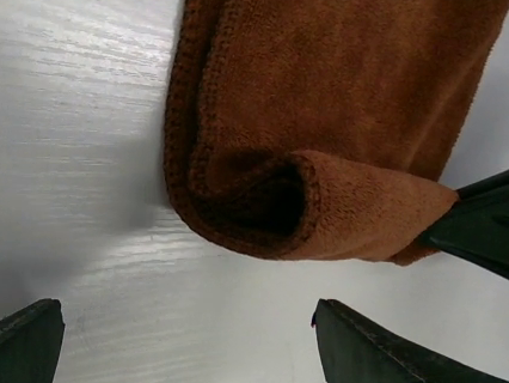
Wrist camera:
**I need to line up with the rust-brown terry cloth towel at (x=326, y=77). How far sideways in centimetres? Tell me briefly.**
Something like 5.5 centimeters to the right.

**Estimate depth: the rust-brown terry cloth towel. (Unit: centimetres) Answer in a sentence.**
The depth is 18.8 centimeters.

